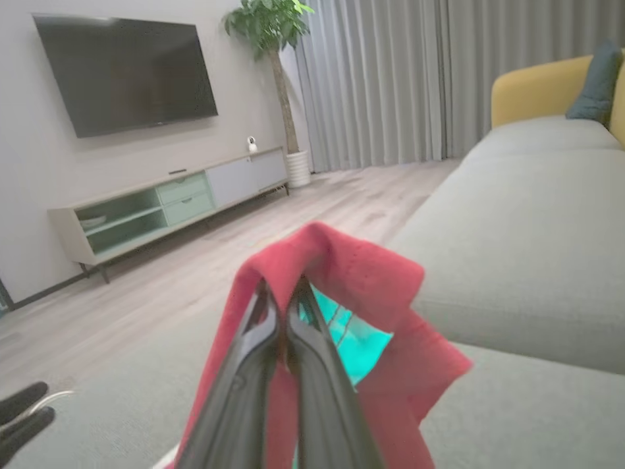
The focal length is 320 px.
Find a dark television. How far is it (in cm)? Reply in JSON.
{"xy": [128, 66], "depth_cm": 228.9}
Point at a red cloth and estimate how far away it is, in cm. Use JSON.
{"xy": [362, 275], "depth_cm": 9.2}
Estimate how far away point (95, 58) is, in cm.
212.0
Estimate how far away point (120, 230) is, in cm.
216.3
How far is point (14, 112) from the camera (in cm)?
187.6
